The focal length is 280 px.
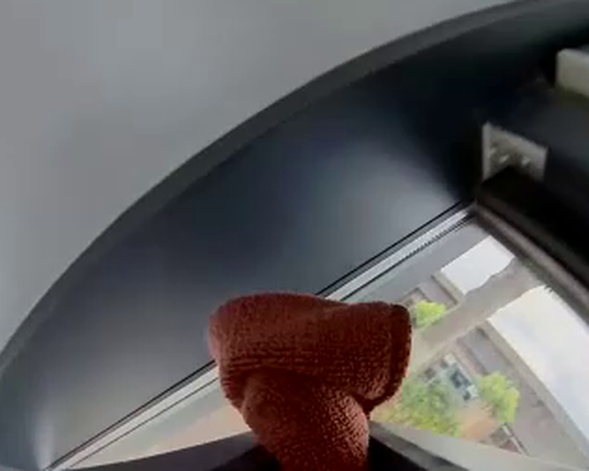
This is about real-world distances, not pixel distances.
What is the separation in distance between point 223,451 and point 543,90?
0.252 metres

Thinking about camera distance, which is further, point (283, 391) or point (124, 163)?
point (124, 163)

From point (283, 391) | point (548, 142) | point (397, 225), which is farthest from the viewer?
point (397, 225)

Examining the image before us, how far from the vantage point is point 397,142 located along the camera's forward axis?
15.3cm

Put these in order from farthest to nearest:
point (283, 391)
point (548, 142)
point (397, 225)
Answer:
1. point (397, 225)
2. point (548, 142)
3. point (283, 391)

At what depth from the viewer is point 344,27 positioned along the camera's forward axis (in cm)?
15.1

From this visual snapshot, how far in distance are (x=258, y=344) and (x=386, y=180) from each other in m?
0.123

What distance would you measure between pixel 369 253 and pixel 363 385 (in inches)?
4.88

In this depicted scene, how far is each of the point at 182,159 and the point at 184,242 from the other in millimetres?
52

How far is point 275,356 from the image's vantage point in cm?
8.4

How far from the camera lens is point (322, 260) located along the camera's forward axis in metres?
0.186

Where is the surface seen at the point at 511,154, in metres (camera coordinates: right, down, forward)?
(0.151, -0.064, 0.166)

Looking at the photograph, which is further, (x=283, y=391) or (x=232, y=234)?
(x=232, y=234)

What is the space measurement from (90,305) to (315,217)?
0.147 meters

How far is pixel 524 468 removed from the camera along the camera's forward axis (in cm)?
4.3

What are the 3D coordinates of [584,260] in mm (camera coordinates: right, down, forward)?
(161, 8, 110)

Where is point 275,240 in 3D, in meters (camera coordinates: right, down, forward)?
(-0.011, 0.003, 0.168)

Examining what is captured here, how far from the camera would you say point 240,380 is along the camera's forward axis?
0.282 ft

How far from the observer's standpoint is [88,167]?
15.6cm

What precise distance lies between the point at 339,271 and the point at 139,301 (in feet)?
0.431

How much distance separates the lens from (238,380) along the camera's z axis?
0.086 m

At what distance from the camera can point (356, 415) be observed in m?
0.075

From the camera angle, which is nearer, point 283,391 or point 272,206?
point 283,391
